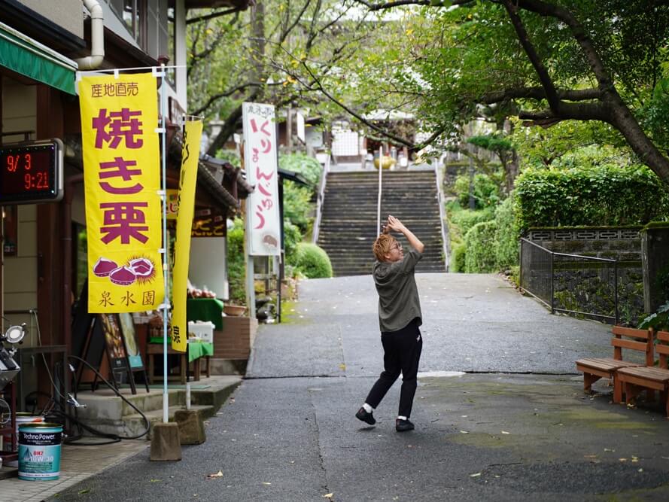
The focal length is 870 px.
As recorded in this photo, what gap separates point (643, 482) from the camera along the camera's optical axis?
6.18 m

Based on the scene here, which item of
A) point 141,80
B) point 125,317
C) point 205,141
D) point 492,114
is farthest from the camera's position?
point 205,141

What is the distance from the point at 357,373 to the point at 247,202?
15.7ft

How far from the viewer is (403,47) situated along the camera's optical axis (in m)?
19.0

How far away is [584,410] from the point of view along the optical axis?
31.4 ft

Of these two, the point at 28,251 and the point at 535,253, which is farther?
the point at 535,253

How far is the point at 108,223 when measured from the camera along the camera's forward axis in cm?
801

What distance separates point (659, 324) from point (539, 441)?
228 inches

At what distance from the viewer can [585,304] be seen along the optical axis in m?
18.7

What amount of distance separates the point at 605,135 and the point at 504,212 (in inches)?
366

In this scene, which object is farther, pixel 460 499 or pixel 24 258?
pixel 24 258

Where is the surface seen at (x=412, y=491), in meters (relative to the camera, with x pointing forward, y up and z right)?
(6.20, -1.72, 0.55)

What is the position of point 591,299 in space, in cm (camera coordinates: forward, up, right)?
(1874, -106, 555)

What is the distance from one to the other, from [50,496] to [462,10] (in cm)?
751

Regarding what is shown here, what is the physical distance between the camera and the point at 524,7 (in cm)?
952

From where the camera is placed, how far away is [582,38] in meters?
9.60

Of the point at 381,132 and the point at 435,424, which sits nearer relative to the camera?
the point at 435,424

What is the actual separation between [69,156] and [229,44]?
14770 mm

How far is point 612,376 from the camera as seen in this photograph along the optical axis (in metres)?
10.1

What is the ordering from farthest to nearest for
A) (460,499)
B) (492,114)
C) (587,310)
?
(587,310), (492,114), (460,499)

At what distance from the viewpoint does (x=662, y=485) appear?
240 inches

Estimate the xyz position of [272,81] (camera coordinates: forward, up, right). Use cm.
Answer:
(2184, 424, -156)

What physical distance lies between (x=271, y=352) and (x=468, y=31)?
621 cm
